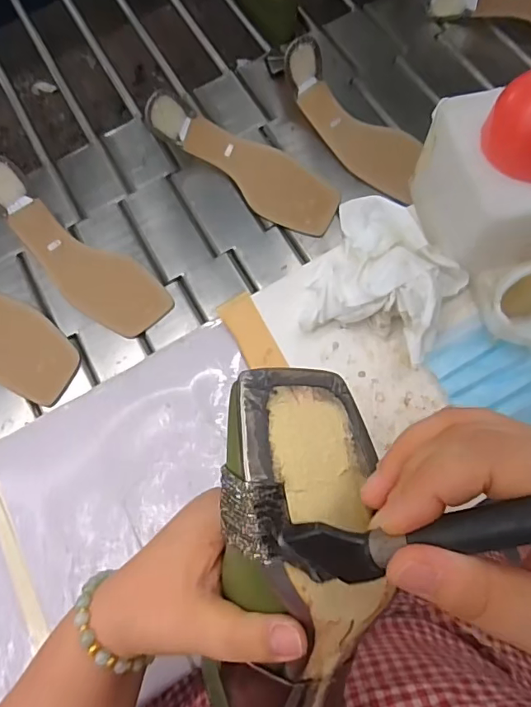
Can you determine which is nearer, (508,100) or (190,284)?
(508,100)

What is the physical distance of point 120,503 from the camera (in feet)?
1.36

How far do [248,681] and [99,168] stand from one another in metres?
0.55

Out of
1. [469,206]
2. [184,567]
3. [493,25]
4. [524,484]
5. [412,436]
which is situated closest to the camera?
[524,484]

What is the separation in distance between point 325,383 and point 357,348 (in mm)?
201

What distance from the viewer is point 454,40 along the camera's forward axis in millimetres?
613

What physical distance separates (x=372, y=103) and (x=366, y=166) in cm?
10.4

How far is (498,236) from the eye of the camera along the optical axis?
388 millimetres

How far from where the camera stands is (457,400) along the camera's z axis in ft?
1.34

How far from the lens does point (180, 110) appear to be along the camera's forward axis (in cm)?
53.7

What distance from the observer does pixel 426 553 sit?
0.530 feet

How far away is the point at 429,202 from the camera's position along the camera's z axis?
1.448ft

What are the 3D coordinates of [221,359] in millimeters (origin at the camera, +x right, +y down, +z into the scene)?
(-41, 6, 452)

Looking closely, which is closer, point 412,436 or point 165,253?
point 412,436

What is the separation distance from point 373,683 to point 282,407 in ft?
0.68

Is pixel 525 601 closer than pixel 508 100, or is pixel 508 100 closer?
pixel 525 601

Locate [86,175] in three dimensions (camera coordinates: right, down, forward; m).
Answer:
(-0.216, -0.215, 0.589)

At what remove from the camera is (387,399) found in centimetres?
42.0

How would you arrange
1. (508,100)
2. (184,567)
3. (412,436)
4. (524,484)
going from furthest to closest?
(508,100) → (184,567) → (412,436) → (524,484)

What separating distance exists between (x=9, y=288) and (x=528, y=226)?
52.0 cm

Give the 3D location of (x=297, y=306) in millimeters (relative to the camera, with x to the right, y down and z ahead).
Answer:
(30, -43, 453)

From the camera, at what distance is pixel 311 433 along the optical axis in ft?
0.75

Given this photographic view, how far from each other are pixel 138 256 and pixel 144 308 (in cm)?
6.4
